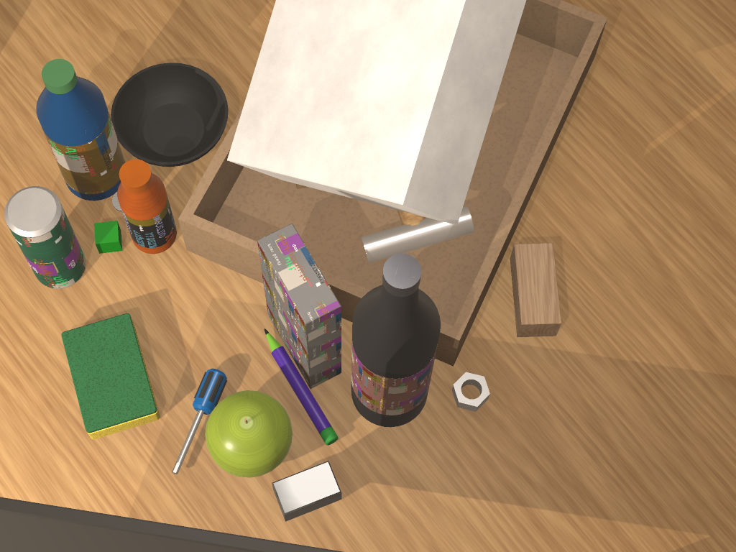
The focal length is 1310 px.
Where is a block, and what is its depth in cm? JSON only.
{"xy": [535, 290], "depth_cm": 129.9}
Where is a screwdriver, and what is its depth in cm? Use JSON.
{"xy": [203, 406], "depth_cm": 126.1}
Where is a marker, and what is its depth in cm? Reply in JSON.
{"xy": [302, 391], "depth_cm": 127.7}
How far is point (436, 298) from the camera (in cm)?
132.9
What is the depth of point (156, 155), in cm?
138.2
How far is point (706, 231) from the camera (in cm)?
136.8
